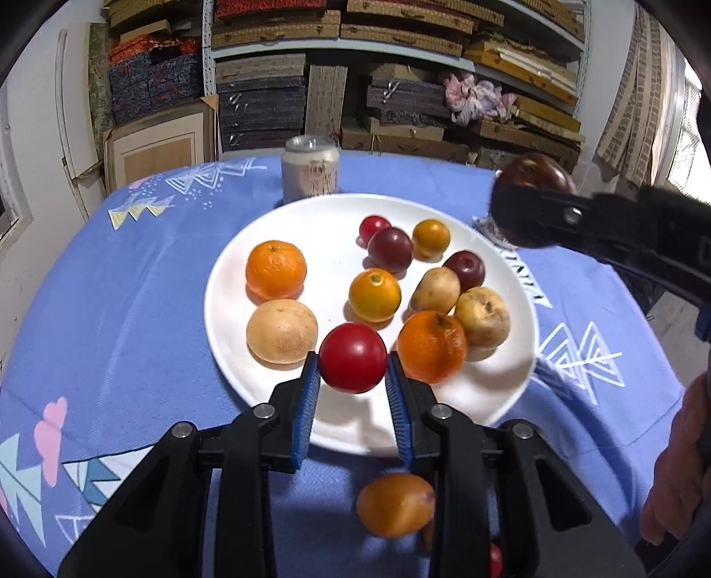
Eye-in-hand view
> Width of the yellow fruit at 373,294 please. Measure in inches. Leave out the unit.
1.4
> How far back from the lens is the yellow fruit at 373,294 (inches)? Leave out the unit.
7.2
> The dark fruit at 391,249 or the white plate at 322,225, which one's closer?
dark fruit
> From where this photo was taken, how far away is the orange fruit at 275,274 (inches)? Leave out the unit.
7.4
